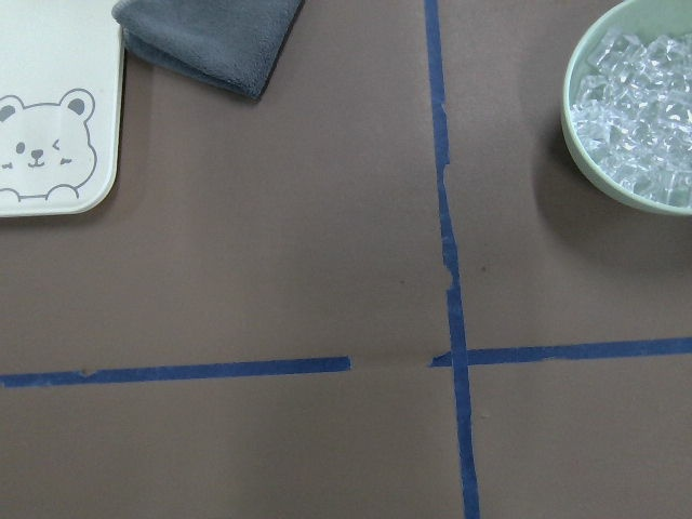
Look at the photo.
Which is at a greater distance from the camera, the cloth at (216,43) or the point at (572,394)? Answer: Farther: the cloth at (216,43)
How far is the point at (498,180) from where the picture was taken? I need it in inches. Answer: About 13.5in from the camera.
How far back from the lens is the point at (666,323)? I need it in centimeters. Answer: Estimated at 31.5cm.
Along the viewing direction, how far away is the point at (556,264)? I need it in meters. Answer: I'd estimate 0.329m.
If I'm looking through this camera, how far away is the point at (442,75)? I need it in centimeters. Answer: It's roughly 36.0cm from the lens.
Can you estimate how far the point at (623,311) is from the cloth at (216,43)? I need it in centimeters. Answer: 33.9cm
